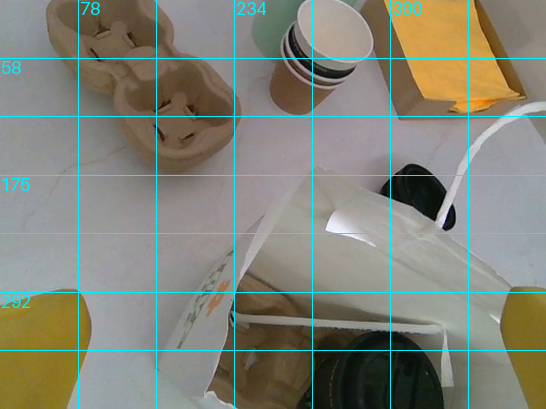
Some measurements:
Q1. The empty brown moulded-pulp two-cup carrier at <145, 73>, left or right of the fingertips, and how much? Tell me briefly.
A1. Roughly 5.5 inches to the left for the empty brown moulded-pulp two-cup carrier at <145, 73>.

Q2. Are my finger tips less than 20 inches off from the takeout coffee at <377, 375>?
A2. Yes

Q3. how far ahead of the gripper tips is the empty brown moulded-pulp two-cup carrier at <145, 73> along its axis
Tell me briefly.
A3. About 12.7 inches, forward only.

